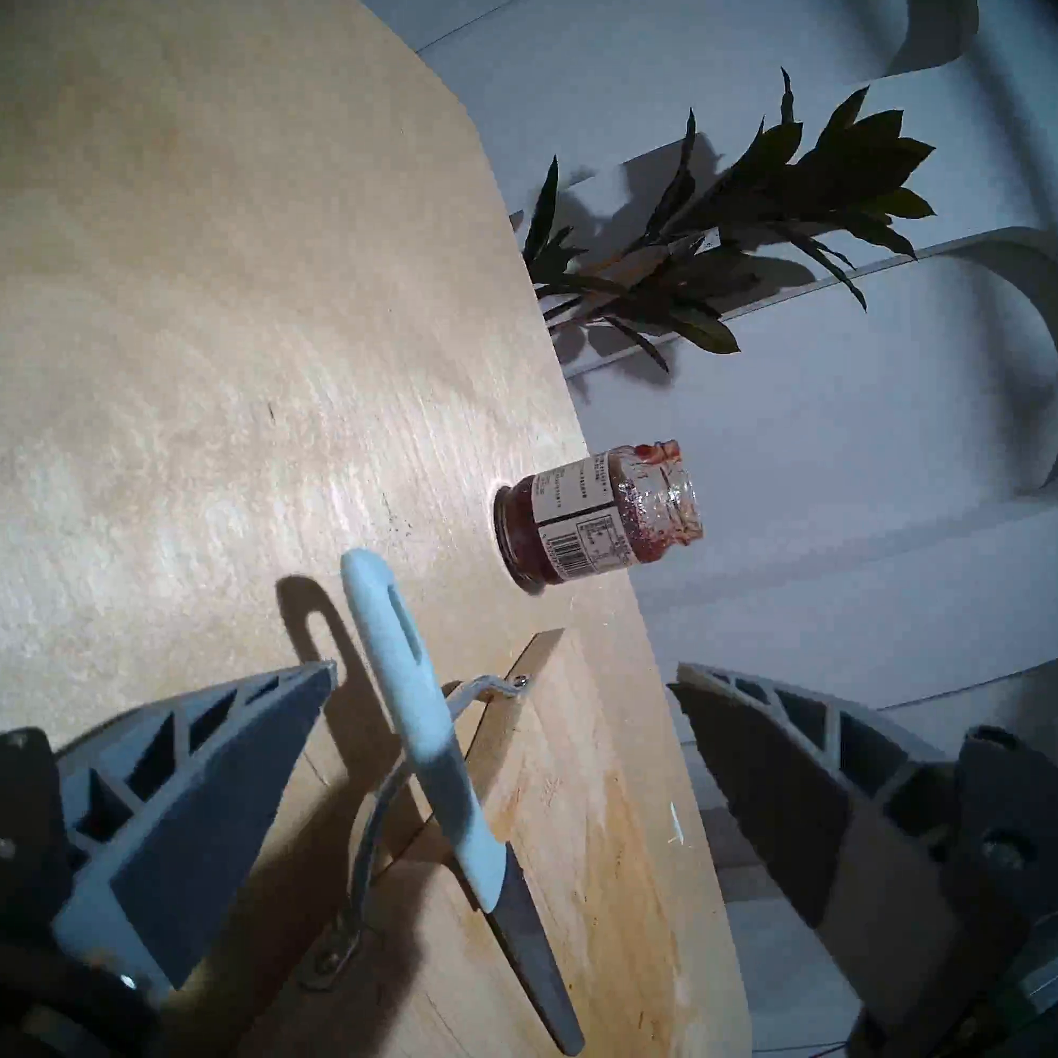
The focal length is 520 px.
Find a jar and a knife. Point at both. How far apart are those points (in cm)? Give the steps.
Jar: at (614, 509), depth ≈ 23.0 cm
Knife: at (386, 630), depth ≈ 11.8 cm
Difference across the image ≈ 8.0 cm
Depth difference = 23.0 - 11.8 = 11.2 cm
Total distance = √(difference across the image² + depth difference²) = √(8.0² + 11.2²) = 13.8 cm
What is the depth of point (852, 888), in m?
0.06
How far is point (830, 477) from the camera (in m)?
1.57
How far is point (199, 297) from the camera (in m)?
0.13
